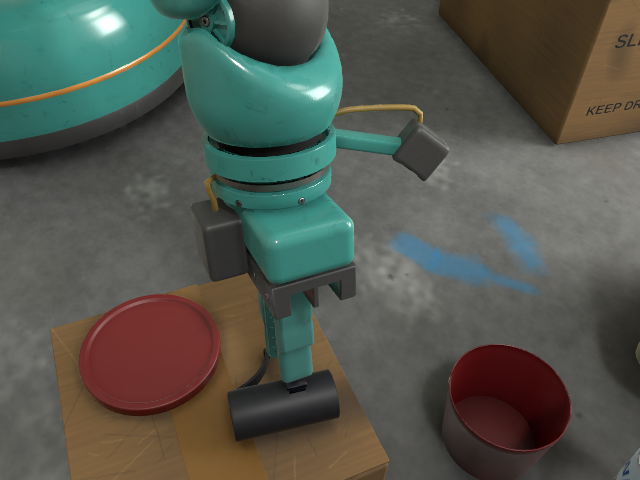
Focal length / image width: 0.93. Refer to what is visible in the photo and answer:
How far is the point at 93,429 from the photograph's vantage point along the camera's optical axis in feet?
1.359

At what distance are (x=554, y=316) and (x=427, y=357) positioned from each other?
0.154m

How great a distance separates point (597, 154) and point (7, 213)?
0.791 m

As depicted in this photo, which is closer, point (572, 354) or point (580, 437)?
point (580, 437)

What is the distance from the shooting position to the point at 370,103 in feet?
3.044

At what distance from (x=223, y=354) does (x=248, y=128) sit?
9.27 inches

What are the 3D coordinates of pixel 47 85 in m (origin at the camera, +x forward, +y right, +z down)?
(0.729, -0.331, -0.188)

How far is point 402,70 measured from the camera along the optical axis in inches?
39.38

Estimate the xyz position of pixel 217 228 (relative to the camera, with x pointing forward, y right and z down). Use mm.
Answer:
(311, -53, -6)

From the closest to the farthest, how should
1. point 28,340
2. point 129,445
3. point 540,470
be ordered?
point 129,445 → point 540,470 → point 28,340

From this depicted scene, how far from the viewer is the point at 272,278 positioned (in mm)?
292

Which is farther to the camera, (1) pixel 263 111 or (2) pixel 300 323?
(2) pixel 300 323

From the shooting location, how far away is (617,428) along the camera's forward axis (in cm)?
55.5

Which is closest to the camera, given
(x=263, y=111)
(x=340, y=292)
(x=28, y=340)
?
(x=263, y=111)

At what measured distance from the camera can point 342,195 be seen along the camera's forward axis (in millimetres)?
775

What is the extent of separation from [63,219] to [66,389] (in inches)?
13.77

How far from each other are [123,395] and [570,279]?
50.1 cm

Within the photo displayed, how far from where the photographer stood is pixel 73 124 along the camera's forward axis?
0.779 m

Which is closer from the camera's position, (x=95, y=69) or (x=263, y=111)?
(x=263, y=111)

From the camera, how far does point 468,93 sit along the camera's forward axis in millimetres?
955

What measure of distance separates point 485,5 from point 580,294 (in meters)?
0.540

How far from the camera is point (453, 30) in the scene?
1.098 metres

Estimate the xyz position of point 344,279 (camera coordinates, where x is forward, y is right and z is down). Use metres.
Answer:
(0.309, 0.013, 0.020)
